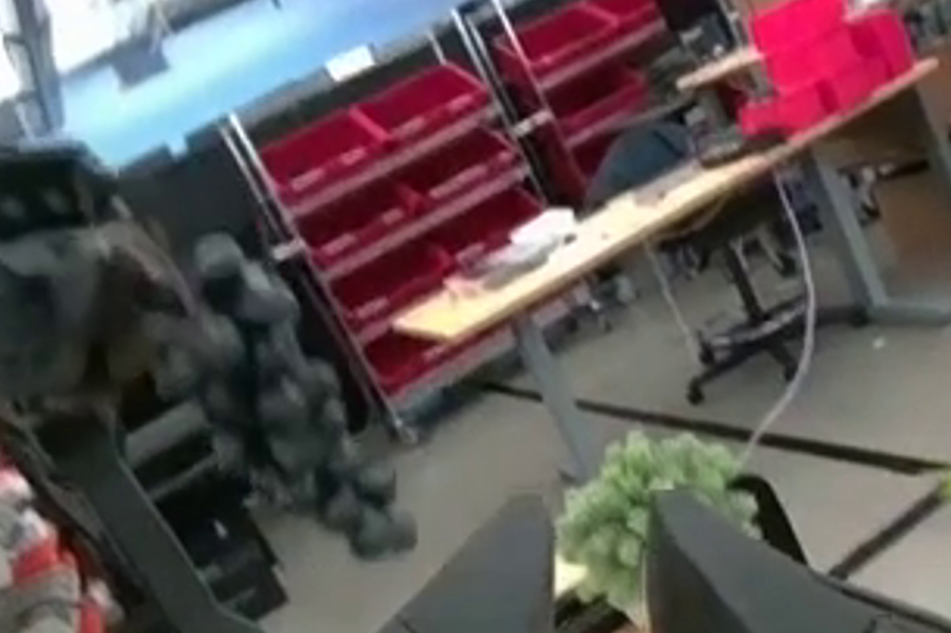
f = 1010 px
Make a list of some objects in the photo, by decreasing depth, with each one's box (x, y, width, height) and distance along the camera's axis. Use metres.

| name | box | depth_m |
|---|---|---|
| red storage bin | [493, 3, 124, 81] | 4.858 |
| red storage bin | [555, 69, 94, 81] | 4.803 |
| red storage bin | [433, 187, 110, 81] | 4.535 |
| red storage bin | [402, 128, 119, 81] | 4.533 |
| red storage bin | [355, 62, 135, 85] | 4.529 |
| red storage bin | [334, 243, 118, 100] | 4.413 |
| red storage bin | [299, 184, 119, 90] | 4.381 |
| red storage bin | [259, 109, 125, 87] | 4.379 |
| black office chair | [586, 122, 271, 283] | 3.463 |
| red storage bin | [848, 9, 66, 72] | 2.995 |
| green succulent plant | [558, 430, 197, 194] | 0.728 |

